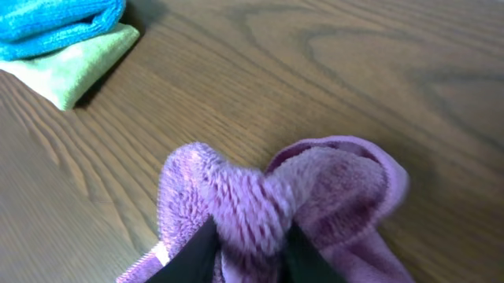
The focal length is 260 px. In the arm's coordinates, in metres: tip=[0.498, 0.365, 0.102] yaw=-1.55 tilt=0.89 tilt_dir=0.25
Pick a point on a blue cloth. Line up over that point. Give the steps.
Blue cloth: pixel (44, 24)
Spot straight below the gripper: (249, 233)
Offset right in the image ≈ -0.246 m
Offset up in the image ≈ 0.222 m
Image right, in the arm's axes = (cos(yaw), sin(yaw)) = (cos(-1.55), sin(-1.55)) = (0.021, -1.000)
Image up, in the arm's axes = (-sin(yaw), cos(yaw)) = (1.000, 0.021)
Move = offset right × image right + offset up × image up = -0.246 × (0.021, -1.000) + 0.222 × (1.000, 0.021) = (0.217, 0.251) m
Goal = tip + move = (0.498, 0.365) + (0.217, 0.251) = (0.715, 0.616) m
Distance to move = √(0.217² + 0.251²) = 0.332 m
Lined up before the move (within 0.02 m)? 0.332 ≥ 0.02, so no
